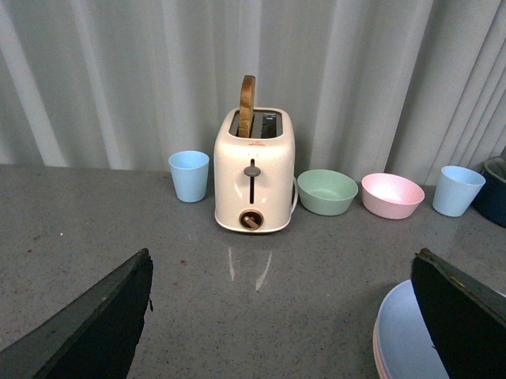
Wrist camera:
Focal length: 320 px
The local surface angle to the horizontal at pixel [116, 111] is 86°.
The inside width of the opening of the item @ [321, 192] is 0.12 metres.
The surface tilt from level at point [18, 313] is 0°.
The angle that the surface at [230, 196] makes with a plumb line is 3°.
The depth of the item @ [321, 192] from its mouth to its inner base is 0.04 metres.
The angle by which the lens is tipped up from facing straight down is 60°.
